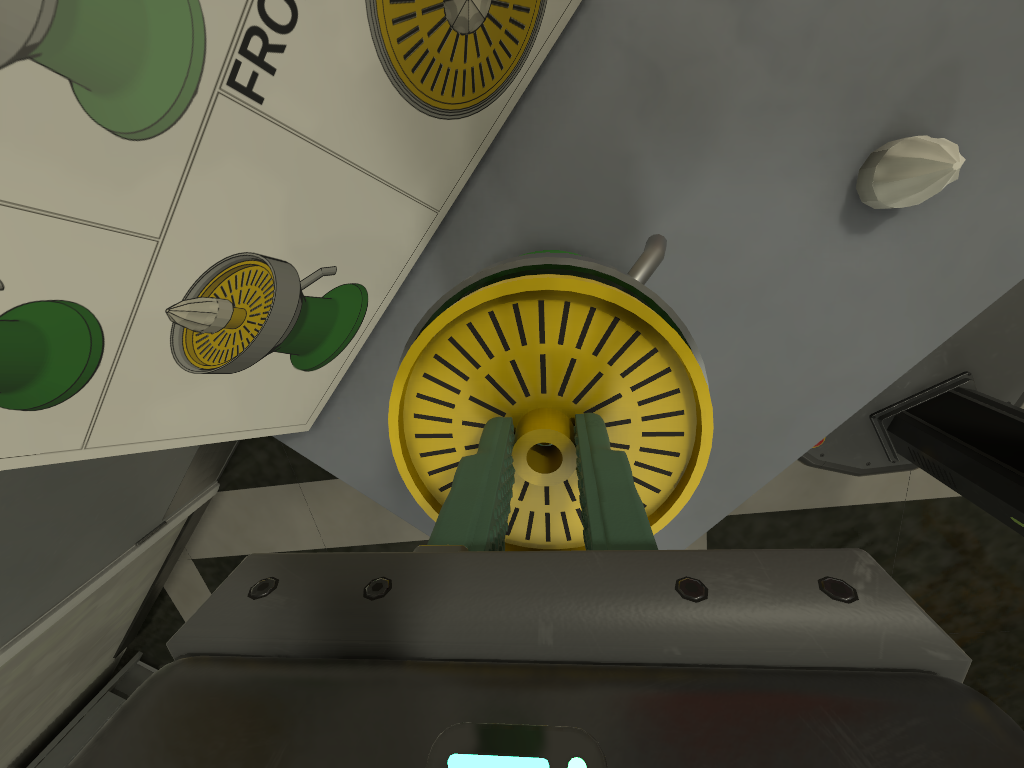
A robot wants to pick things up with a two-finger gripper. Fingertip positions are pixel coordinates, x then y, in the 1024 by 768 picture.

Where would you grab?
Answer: [[886, 236], [914, 103]]

